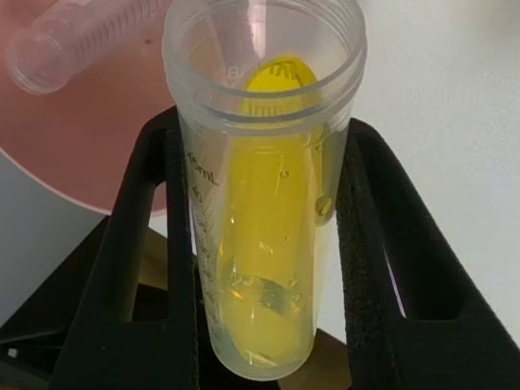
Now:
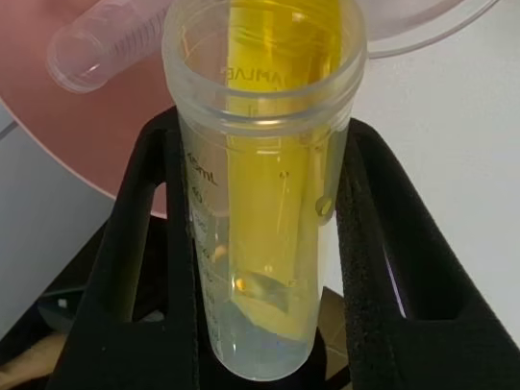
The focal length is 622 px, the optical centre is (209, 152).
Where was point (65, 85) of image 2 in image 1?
[26, 86]
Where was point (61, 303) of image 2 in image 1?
[11, 352]
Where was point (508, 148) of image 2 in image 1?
[464, 141]
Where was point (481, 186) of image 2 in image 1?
[439, 183]
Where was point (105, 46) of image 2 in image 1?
[66, 42]
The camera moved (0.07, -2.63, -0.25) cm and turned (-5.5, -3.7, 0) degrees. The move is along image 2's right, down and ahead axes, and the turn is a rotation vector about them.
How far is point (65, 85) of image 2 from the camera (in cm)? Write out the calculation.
Match in image 1: (26, 86)
Lens distortion: small
With the camera's turn undone = (26, 86) rotated by (5.5, 3.7, 0) degrees = (67, 26)
Shift in y = 26 - 85 = -59 px
Pixels from centre = 26 - 152 = -126 px
Depth = (focal length · move down - pixels from centre · move ahead) / shift = (622 · (-2.63) - (-126) · (-0.25)) / (-59) = (-1635.86 - 31.5) / (-59) = -1667.36 / (-59) = 28.3 cm
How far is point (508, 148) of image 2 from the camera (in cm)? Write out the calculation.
Match in image 1: (464, 141)
Lens distortion: small
With the camera's turn undone = (464, 141) rotated by (5.5, 3.7, 0) degrees = (514, 80)
Shift in y = 80 - 148 = -68 px
Pixels from centre = 80 - 152 = -72 px
Depth = (focal length · move down - pixels from centre · move ahead) / shift = (622 · (-2.63) - (-72) · (-0.25)) / (-68) = (-1635.86 - 18) / (-68) = -1653.86 / (-68) = 24.3 cm
